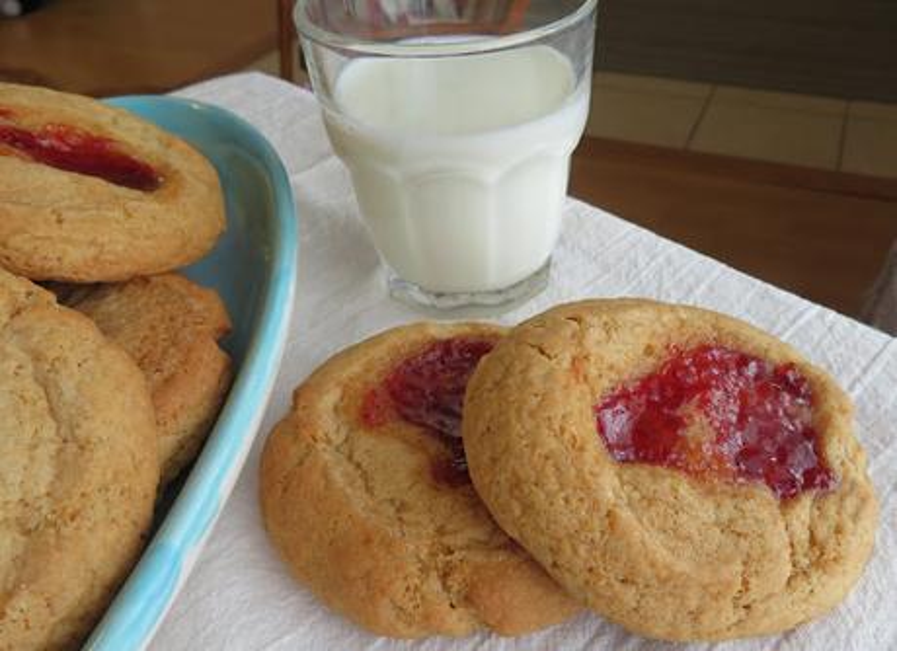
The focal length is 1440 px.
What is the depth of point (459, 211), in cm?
37.1
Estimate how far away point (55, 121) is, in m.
0.340
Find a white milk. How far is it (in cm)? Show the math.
Position in the image: (461, 160)
Edge pixels: (408, 59), (521, 279)
Size in the image = sqrt((521 - 408)**2 + (279 - 59)**2) = 247 px
Actual size ~ 6.3 cm
Distance = focal length * actual size / size in the image = 1440 * 6.3 / 247 = 36.7 cm
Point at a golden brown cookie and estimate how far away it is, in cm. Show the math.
Position in the image: (671, 468)
Edge pixels: (476, 375), (866, 558)
Size in the image = sqrt((866 - 476)**2 + (558 - 375)**2) = 431 px
Actual size ~ 8.7 cm
Distance = focal length * actual size / size in the image = 1440 * 8.7 / 431 = 29.1 cm
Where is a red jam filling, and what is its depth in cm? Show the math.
Position in the image: (730, 414)
Edge pixels: (601, 400), (818, 437)
Size in the image = sqrt((818 - 601)**2 + (437 - 400)**2) = 220 px
Actual size ~ 4.6 cm
Distance = focal length * actual size / size in the image = 1440 * 4.6 / 220 = 30.1 cm
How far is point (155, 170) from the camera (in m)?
0.342
